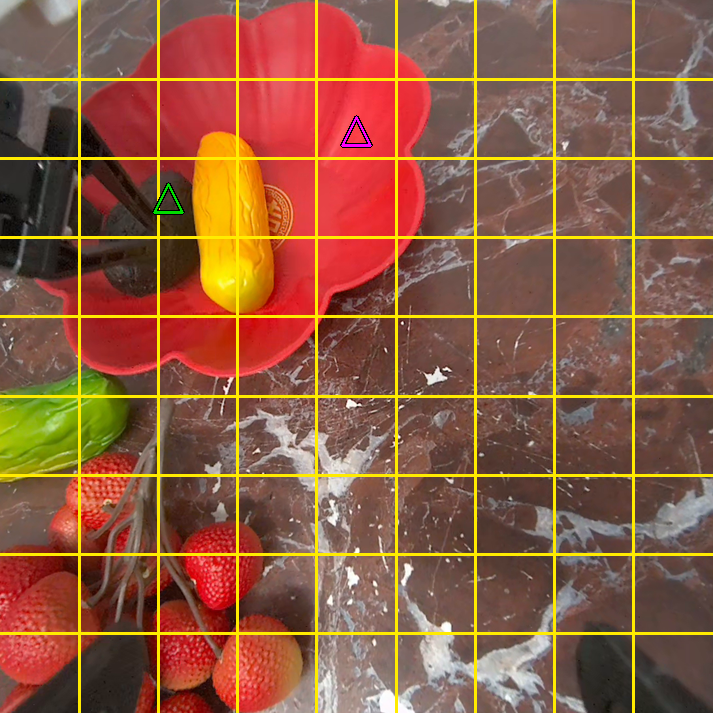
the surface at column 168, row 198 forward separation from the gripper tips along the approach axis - 0.236 metres
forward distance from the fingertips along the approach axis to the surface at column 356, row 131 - 0.272 metres
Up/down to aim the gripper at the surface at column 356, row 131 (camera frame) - Up
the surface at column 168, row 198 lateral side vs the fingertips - Left
